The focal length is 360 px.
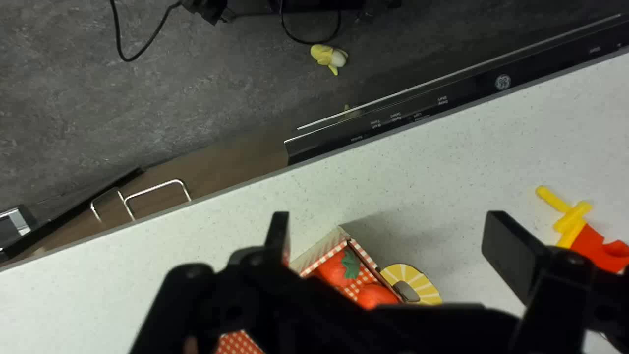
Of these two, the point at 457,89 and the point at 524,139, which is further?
the point at 457,89

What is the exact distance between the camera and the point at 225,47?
128.5 cm

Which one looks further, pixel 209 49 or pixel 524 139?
pixel 209 49

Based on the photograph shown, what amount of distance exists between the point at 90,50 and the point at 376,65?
1034 mm

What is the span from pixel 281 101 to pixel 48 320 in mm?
982

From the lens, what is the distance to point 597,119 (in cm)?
45.9

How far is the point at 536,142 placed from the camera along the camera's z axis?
1.533 feet

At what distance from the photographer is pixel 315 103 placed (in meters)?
1.343

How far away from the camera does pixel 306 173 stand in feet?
1.574

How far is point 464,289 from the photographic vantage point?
1.756ft

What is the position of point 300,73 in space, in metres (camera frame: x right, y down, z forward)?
(-0.054, -0.378, 1.309)

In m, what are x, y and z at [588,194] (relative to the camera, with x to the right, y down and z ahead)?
(0.371, 0.024, 0.490)

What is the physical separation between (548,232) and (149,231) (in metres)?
0.560

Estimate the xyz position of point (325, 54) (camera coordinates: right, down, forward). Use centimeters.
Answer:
(3.1, -41.1, 120.3)

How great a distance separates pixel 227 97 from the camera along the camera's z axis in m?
1.344

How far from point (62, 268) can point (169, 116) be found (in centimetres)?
94.4

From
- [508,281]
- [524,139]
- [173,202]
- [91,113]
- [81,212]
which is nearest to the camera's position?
[508,281]

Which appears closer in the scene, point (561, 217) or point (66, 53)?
point (561, 217)

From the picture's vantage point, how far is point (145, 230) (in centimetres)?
50.4

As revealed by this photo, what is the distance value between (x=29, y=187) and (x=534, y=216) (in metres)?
1.755

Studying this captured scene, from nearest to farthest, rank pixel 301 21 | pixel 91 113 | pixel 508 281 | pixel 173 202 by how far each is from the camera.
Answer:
pixel 508 281 < pixel 173 202 < pixel 301 21 < pixel 91 113

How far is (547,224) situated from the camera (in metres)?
0.502

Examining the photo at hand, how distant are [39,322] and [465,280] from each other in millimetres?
644
